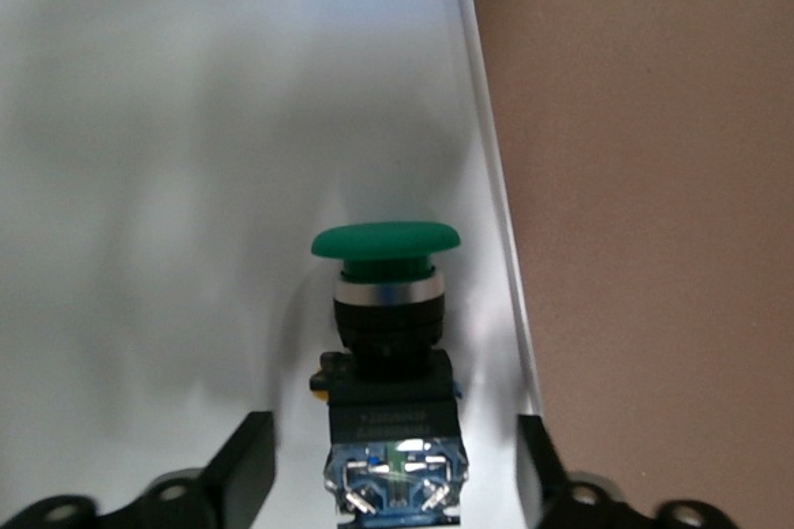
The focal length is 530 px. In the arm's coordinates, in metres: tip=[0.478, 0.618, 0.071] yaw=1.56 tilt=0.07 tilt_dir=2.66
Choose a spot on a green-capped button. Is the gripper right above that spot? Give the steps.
Green-capped button: pixel (381, 252)
Spot straight below the gripper: (399, 436)
Gap right in the picture: about -0.003 m
Gap up in the picture: about 0.059 m
Picture right, in the arm's axes = (cos(yaw), sin(yaw)) = (cos(1.56), sin(1.56)) = (0.011, 1.000)
Picture up, in the arm's axes = (-sin(yaw), cos(yaw)) = (-1.000, 0.011)
Move = gap right * picture right + gap up * picture up = -0.003 * (0.011, 1.000) + 0.059 * (-1.000, 0.011) = (-0.059, -0.002) m
Target = tip + move = (0.478, 0.618) + (-0.059, -0.002) = (0.419, 0.616) m
Length of the move = sqrt((-0.059)^2 + (-0.002)^2) = 0.059 m
Lined up (within 0.02 m)? 0.059 >= 0.02, so no
